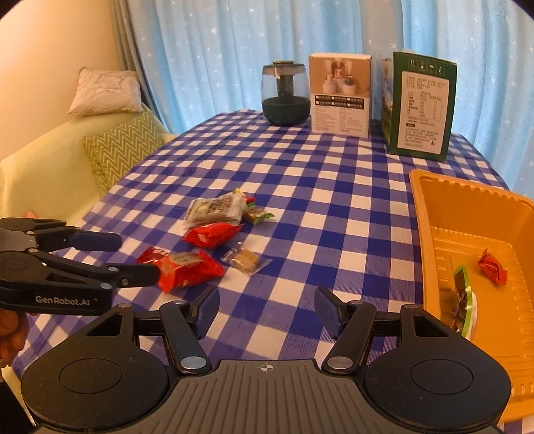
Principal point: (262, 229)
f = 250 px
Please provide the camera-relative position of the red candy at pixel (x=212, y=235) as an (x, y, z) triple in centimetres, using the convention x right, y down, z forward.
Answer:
-5.8, 0.5, 26.8
